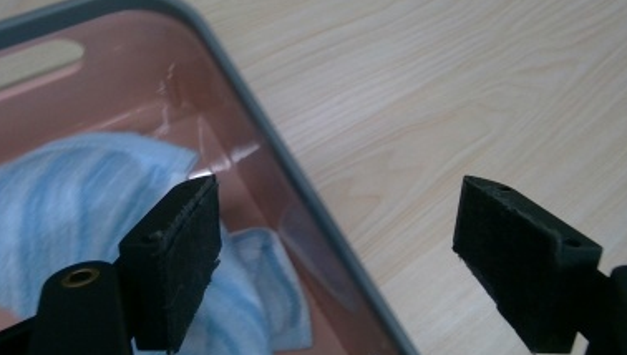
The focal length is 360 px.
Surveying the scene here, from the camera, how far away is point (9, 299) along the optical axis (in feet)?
0.43

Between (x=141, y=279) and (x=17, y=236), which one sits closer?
(x=141, y=279)

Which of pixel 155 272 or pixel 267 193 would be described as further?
pixel 267 193

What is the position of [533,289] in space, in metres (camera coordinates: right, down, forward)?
(0.044, 0.023, 0.073)

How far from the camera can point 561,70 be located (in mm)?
325

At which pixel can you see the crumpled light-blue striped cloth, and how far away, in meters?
(62,218), 0.135 meters

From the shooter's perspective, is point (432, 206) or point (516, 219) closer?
point (516, 219)

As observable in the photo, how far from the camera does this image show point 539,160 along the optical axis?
28.9 centimetres

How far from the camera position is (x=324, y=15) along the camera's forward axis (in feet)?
0.97

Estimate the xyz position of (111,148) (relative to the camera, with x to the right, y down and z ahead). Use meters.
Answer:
(-0.090, -0.013, 0.158)

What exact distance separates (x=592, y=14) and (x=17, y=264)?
1.601ft

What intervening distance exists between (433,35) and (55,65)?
29.1 cm

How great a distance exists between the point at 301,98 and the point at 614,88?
0.29 m

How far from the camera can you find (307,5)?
29.5 cm

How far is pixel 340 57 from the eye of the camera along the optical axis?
0.28 meters

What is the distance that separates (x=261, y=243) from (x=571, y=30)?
0.35 m

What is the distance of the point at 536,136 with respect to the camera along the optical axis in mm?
296

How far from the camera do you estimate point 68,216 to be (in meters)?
0.14
